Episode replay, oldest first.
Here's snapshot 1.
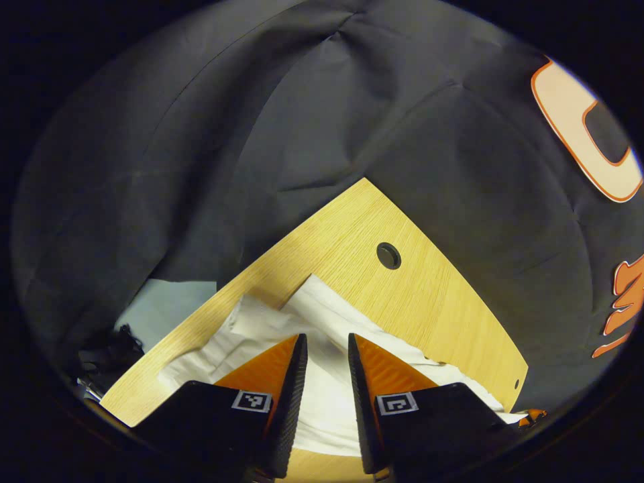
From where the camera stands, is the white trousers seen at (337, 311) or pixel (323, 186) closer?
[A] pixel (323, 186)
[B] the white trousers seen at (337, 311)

B

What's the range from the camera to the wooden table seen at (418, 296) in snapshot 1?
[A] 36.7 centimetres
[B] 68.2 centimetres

A

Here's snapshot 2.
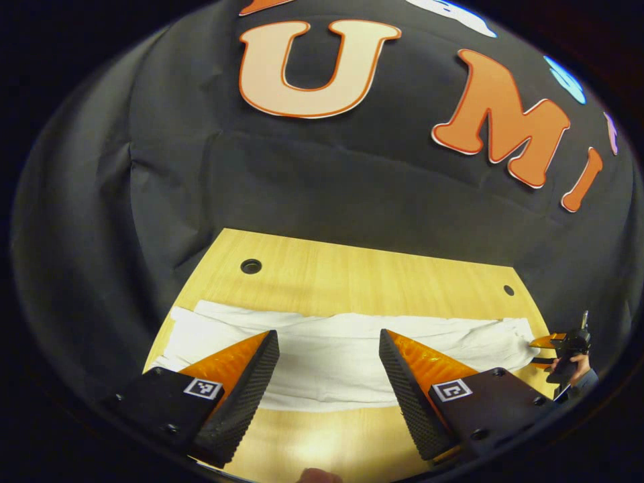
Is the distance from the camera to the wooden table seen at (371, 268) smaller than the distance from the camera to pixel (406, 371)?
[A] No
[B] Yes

A

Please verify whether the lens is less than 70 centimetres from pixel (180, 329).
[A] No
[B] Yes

B

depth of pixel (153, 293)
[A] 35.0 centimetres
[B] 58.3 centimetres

B

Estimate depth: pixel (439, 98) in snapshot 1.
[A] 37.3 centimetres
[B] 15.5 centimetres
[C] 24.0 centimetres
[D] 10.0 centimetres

C

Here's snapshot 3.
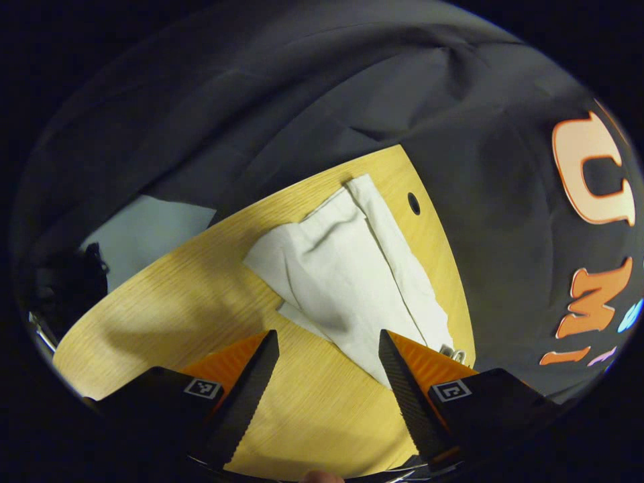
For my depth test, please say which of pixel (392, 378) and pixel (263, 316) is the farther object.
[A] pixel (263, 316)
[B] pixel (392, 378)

A

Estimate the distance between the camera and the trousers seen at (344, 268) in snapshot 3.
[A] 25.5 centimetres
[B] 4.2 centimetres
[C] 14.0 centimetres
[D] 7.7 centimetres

A

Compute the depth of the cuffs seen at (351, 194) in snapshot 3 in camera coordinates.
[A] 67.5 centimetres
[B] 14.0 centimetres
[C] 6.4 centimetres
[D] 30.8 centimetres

D

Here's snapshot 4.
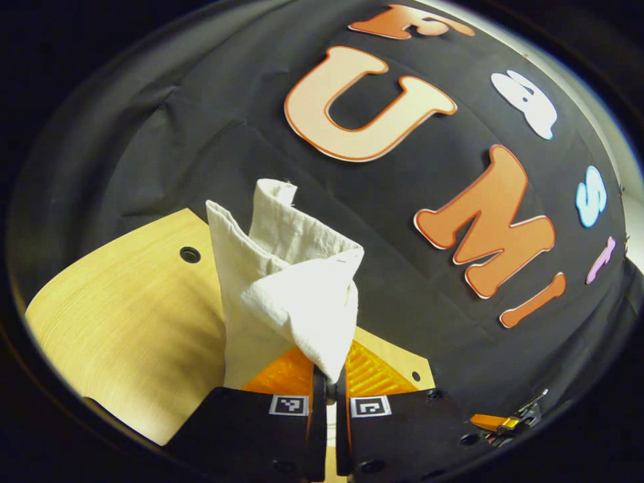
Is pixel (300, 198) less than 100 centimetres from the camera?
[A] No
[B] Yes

B

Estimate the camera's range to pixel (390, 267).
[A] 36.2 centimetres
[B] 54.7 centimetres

B

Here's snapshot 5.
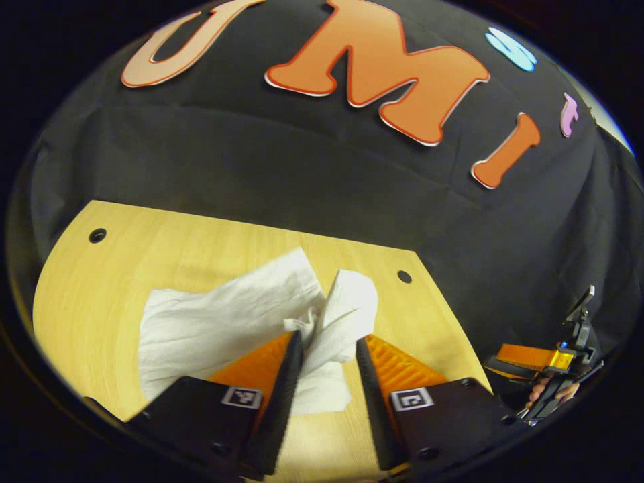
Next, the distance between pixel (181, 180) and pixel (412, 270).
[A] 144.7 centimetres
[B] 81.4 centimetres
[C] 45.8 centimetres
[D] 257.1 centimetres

B

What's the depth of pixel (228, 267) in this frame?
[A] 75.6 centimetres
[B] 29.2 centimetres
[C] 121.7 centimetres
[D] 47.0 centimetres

D

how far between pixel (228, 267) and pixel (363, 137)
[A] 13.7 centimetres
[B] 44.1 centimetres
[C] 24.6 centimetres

B

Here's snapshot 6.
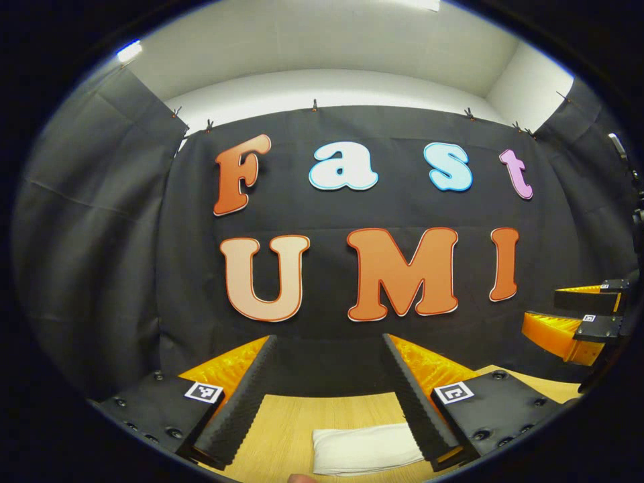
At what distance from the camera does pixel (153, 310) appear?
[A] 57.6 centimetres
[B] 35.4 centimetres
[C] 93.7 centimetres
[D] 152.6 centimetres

A

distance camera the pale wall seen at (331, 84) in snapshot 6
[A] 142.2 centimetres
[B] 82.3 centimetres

B

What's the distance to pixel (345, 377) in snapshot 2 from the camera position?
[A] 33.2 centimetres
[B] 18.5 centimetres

A

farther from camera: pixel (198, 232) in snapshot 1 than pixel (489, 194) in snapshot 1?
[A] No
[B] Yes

B

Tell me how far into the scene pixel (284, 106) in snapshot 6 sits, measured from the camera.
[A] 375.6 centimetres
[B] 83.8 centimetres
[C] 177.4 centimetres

B

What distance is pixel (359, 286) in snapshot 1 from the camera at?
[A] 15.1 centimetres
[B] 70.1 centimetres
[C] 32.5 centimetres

C

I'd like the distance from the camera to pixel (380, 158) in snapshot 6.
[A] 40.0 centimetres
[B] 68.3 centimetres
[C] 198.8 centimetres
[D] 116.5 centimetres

B

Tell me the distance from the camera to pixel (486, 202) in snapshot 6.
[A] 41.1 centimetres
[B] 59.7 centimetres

B

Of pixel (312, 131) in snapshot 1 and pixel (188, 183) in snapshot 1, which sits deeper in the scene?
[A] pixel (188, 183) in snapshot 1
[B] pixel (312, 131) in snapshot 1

A

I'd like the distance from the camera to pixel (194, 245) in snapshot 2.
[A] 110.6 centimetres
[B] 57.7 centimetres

B

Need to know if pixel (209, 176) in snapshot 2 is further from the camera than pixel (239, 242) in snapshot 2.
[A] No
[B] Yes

A

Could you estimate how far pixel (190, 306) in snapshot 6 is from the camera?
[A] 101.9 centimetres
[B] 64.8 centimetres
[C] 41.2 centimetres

B

